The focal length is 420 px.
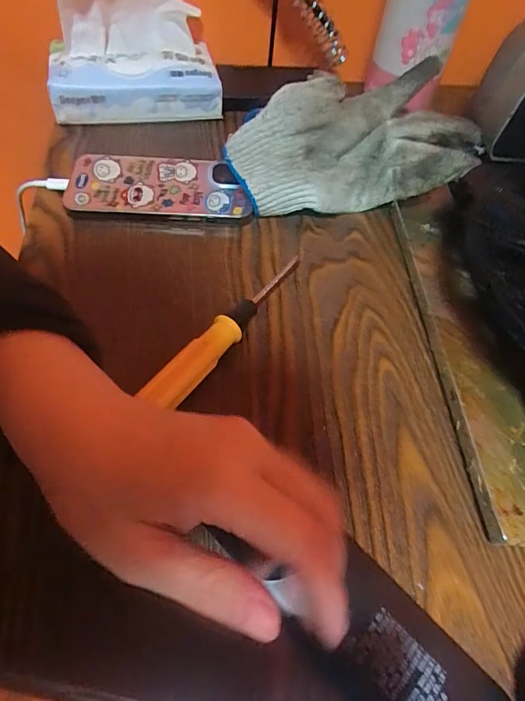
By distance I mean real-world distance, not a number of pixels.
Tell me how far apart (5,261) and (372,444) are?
252mm

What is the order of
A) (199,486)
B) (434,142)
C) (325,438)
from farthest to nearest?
1. (434,142)
2. (325,438)
3. (199,486)

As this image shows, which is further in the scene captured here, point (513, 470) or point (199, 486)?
point (513, 470)

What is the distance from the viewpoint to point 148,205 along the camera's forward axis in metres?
0.319

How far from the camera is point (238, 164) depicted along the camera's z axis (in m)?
0.314

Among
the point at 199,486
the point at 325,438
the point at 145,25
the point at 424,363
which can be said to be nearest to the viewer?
the point at 199,486

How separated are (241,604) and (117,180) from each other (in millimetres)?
309

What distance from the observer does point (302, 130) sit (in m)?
0.304

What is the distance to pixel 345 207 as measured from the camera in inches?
13.19

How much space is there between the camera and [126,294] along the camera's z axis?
30.5 cm

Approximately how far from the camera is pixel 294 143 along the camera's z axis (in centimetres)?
30.7

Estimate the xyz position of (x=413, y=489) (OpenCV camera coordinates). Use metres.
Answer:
(0.082, 0.075, 0.229)

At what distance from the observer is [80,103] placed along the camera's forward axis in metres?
0.360

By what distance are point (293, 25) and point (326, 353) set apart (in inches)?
12.68

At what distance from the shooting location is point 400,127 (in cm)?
32.2

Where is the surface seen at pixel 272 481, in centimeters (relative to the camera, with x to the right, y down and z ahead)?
(0.4, 4.4, 14.4)

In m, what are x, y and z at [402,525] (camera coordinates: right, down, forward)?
(0.072, 0.091, 0.219)

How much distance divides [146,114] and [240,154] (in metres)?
0.132

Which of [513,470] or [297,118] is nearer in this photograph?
[513,470]

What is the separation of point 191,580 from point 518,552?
177mm

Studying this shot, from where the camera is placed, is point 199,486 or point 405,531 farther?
point 405,531

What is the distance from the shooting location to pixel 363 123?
12.34 inches

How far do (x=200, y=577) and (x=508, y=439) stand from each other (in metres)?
0.197
